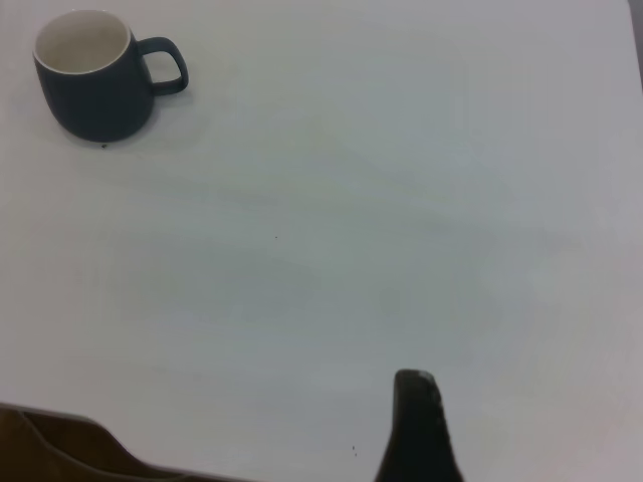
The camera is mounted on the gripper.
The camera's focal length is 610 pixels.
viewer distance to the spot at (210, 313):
50.3 centimetres
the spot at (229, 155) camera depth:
57.7 centimetres
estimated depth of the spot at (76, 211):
54.4 centimetres
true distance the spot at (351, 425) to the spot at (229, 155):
27.1 centimetres
